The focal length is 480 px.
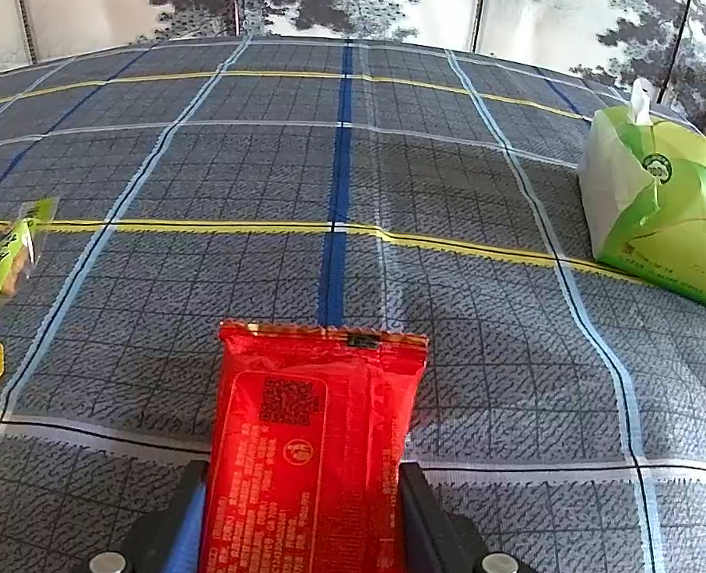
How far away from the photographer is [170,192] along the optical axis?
0.22 metres

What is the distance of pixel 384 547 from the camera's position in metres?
0.09

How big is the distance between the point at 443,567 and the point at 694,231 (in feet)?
0.63

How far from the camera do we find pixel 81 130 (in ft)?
0.91

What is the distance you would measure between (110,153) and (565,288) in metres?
0.25

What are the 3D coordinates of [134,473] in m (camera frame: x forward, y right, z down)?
(0.116, -0.061, 0.051)

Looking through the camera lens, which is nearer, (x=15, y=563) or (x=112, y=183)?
(x=15, y=563)

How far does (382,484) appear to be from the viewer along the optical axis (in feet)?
0.34

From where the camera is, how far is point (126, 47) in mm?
441

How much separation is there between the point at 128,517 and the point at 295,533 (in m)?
0.05

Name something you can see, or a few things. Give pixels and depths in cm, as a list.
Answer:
- green tissue pack [693,214]: 17.7 cm
- tablecloth [545,354]: 16.1 cm
- red packet [311,510]: 9.6 cm

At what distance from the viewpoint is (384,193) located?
0.23 m

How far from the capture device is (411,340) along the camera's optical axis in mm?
134

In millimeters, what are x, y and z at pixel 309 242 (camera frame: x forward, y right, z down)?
(196, -18, -18)

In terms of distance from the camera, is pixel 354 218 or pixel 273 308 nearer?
pixel 273 308

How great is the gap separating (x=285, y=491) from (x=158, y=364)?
70mm

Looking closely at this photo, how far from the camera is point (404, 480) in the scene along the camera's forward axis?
0.10 metres
